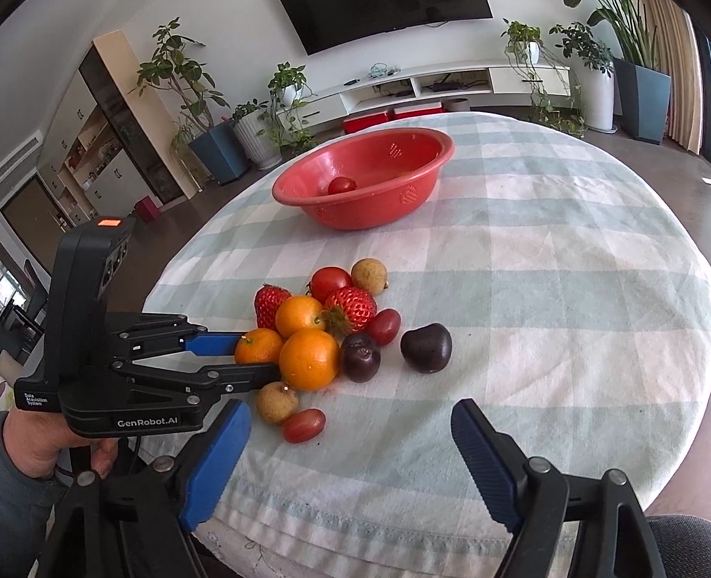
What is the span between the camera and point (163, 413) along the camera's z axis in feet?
0.391

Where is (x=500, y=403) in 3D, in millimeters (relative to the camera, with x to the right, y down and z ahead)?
(79, 60, 143)

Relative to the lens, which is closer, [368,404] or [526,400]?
[526,400]

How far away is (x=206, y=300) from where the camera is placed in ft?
1.022

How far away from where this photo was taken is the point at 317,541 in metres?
0.113

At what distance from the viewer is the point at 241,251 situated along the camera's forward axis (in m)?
0.360

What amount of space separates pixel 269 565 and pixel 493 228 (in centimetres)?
29.4

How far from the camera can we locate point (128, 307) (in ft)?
5.416

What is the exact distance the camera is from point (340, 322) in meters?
0.197

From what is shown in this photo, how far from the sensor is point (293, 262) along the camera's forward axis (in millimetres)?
303

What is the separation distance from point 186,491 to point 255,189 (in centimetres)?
54.3

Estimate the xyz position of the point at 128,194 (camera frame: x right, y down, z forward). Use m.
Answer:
(-2.837, -1.290, 2.920)

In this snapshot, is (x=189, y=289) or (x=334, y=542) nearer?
(x=334, y=542)

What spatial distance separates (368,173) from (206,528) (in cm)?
40.2

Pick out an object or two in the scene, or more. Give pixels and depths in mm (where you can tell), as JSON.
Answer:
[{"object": "table", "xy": [570, 285], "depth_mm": 177}, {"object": "tomato", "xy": [341, 186]}]

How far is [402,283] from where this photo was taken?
233 mm

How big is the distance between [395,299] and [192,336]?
0.154 meters

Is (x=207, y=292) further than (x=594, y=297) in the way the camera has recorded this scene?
Yes
